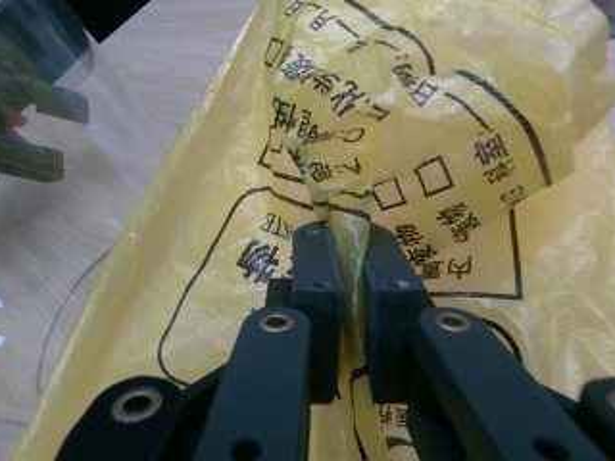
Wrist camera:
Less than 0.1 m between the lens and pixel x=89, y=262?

no

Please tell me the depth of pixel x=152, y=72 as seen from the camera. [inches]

17.1 in

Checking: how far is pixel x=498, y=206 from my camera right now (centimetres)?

11.0 cm

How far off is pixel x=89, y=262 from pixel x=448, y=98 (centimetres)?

27.0 cm

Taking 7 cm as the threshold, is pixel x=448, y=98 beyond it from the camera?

yes

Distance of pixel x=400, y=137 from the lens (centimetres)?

9.8 cm

